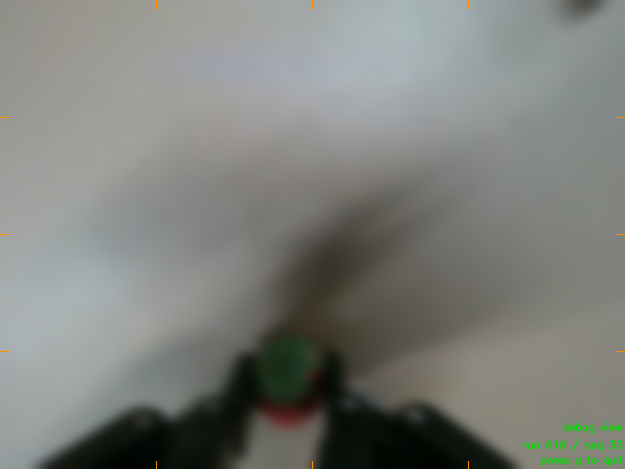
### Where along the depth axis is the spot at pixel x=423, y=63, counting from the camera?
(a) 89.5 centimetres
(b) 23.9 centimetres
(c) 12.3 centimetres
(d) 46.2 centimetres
(c)

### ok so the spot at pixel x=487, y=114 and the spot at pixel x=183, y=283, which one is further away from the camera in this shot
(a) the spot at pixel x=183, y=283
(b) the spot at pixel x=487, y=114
(a)

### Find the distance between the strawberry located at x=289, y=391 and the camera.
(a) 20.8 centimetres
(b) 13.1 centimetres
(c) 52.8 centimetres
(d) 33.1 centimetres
(b)

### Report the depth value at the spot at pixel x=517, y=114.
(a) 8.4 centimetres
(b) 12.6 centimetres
(b)

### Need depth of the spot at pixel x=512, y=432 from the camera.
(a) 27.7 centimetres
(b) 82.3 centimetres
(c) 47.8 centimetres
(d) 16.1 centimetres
(d)

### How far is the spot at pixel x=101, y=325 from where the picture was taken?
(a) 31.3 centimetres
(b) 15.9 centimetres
(b)

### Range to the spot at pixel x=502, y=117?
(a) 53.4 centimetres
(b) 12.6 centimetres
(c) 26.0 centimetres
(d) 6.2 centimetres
(b)

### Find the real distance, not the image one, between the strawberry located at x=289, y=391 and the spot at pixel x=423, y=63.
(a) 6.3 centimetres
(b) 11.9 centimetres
(b)

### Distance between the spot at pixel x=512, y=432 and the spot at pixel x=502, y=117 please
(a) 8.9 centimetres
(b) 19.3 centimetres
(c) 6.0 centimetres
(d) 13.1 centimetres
(d)

